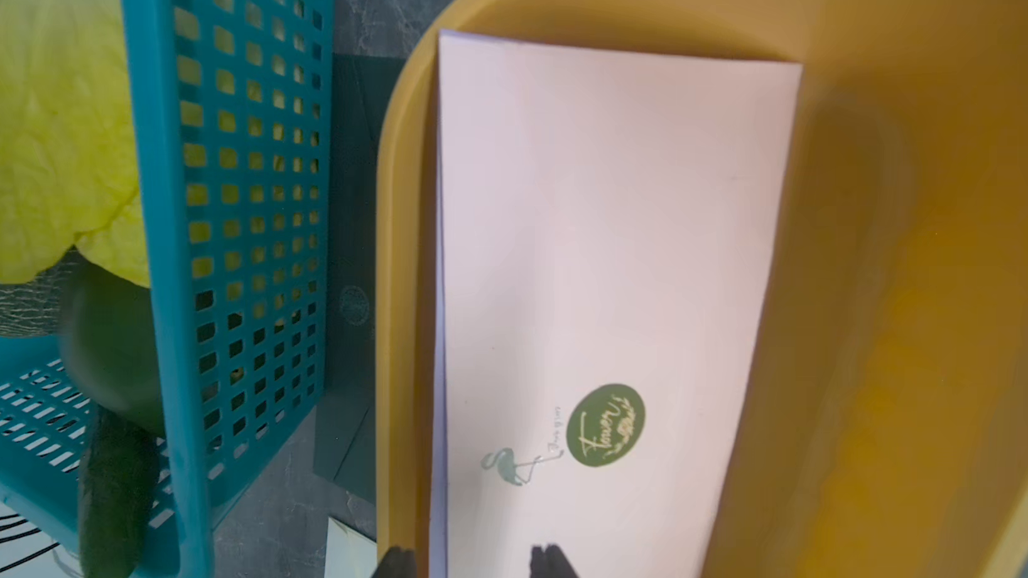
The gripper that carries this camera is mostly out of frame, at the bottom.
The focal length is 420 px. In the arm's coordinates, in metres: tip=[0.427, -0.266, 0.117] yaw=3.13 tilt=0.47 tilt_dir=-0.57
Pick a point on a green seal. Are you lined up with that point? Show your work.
Green seal: pixel (606, 419)
Spot straight below the gripper: (528, 454)
Gap right in the picture ≈ 0.022 m
Gap up in the picture ≈ 0.008 m
Picture right, in the arm's axes = (cos(yaw), sin(yaw)) = (cos(3.13), sin(3.13)) = (-1.000, 0.012)
Picture up, in the arm's axes = (-sin(yaw), cos(yaw)) = (-0.012, -1.000)
Move = gap right × picture right + gap up × picture up = 0.022 × (-1.000, 0.012) + 0.008 × (-0.012, -1.000) = (-0.022, -0.008) m
New position = tip + move = (0.427, -0.266) + (-0.022, -0.008) = (0.405, -0.274) m
Distance to move = √((-0.022)² + (-0.008)²) = 0.023 m
Lined up (within 0.02 m)? 0.023 ≥ 0.02, so no
